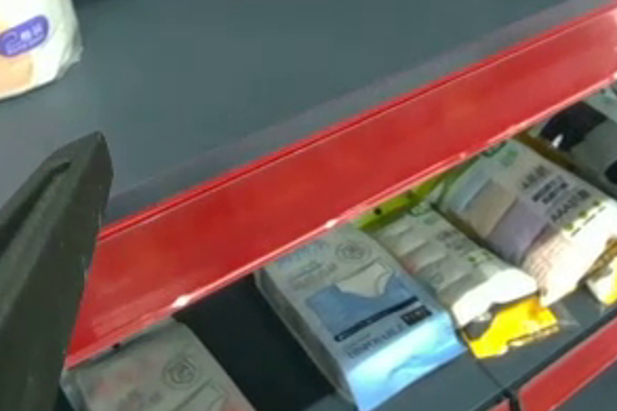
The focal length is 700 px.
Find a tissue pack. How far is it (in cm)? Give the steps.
Location: (367, 321)
Edges: (308, 350), (410, 274)
Span in the image = sqrt((410 - 308)^2 + (350 - 274)^2) = 127 px
True span ≈ 12.6 cm
Depth = focal length * true span / span in the image = 700 * 12.6 / 127 = 69.4 cm
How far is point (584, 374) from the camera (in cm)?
70.1
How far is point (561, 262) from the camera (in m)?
0.693
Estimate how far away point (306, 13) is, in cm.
33.9
